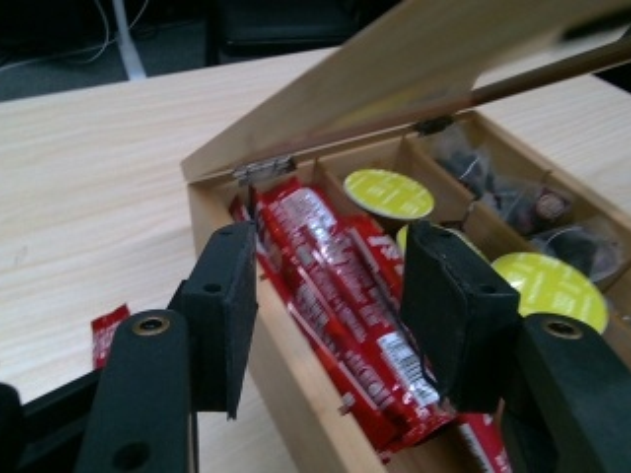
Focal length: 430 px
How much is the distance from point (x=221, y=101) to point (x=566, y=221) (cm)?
~33.7 centimetres
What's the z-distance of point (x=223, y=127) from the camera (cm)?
~41.5 centimetres
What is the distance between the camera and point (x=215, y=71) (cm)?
~49.3 centimetres
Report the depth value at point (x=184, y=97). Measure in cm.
~44.6 centimetres
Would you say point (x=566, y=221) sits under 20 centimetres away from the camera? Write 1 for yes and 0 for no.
0
